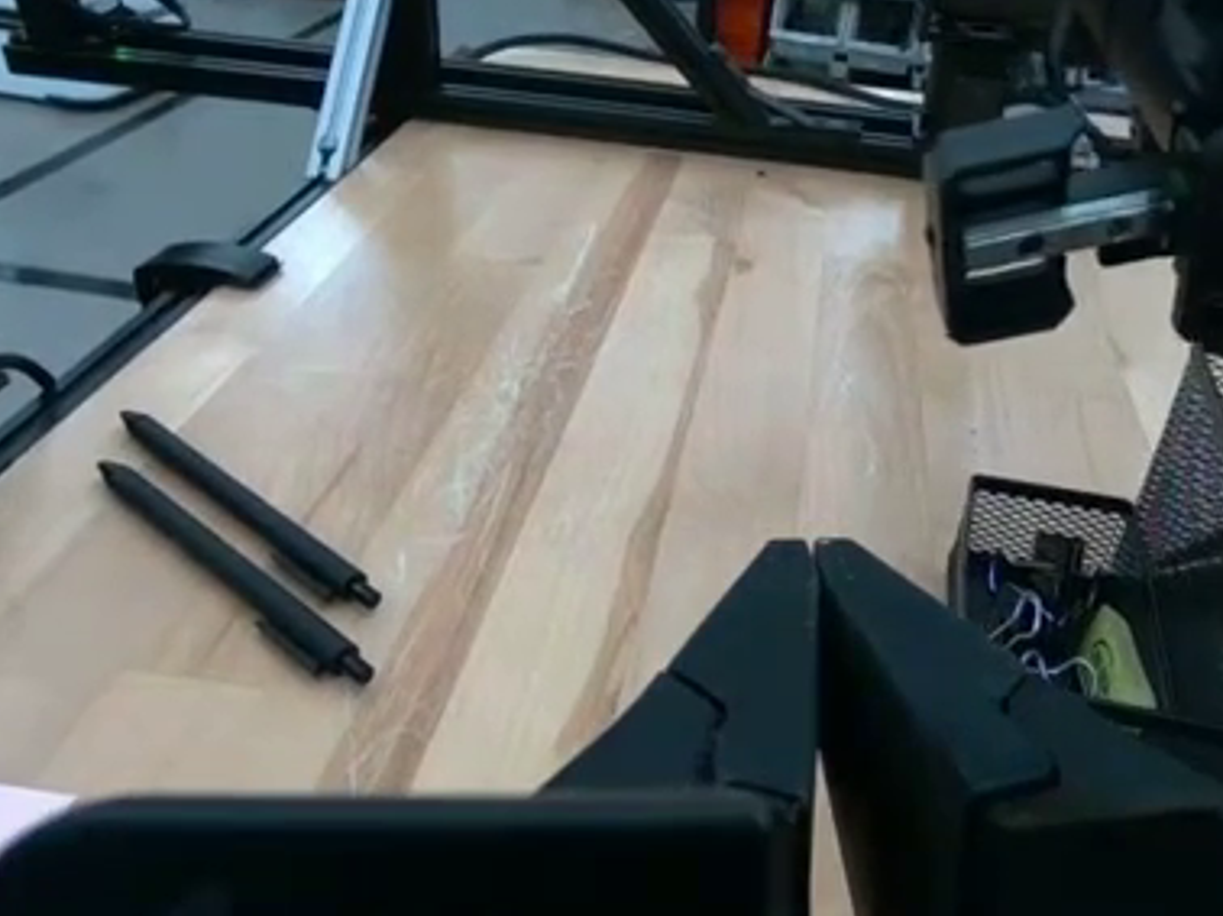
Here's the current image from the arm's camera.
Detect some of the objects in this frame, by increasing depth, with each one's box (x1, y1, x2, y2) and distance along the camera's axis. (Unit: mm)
1. black pen: [97, 460, 375, 683], 309 mm
2. black pen: [120, 411, 382, 609], 336 mm

